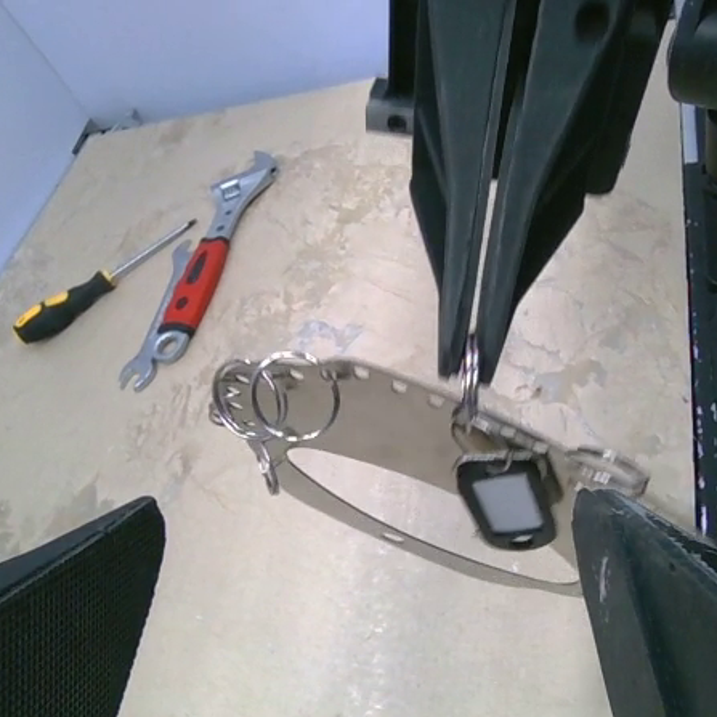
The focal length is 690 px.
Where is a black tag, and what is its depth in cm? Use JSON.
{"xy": [501, 482], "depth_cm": 16.7}
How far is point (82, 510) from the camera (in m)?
0.517
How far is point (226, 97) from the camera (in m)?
0.851
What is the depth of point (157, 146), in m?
0.797
